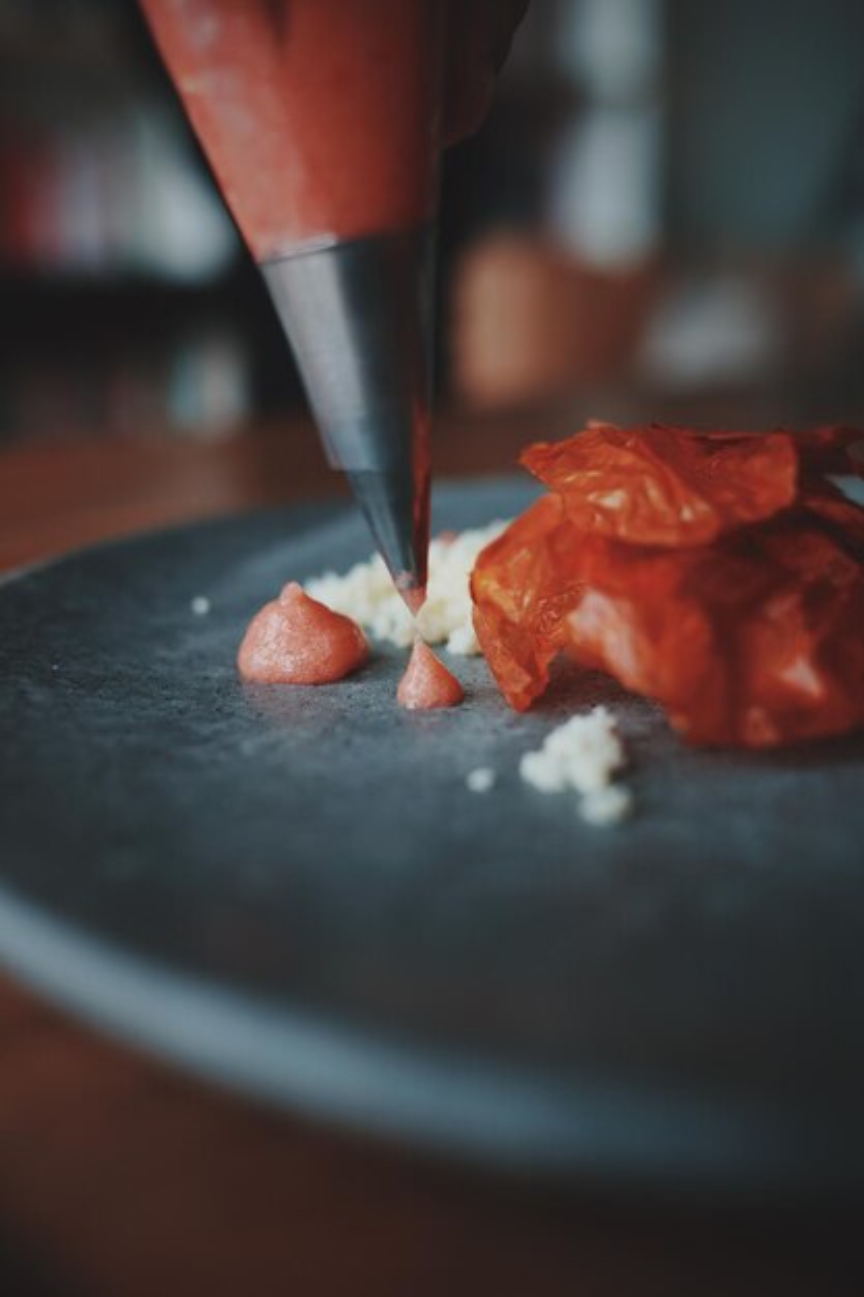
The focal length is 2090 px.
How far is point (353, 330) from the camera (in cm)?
25.4
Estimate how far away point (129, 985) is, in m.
0.196
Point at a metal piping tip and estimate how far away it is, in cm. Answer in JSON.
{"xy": [369, 380], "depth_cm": 25.8}
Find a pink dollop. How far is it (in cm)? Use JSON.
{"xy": [299, 643], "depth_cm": 28.7}
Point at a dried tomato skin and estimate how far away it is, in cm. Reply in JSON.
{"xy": [668, 481], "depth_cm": 26.8}
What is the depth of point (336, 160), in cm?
24.3
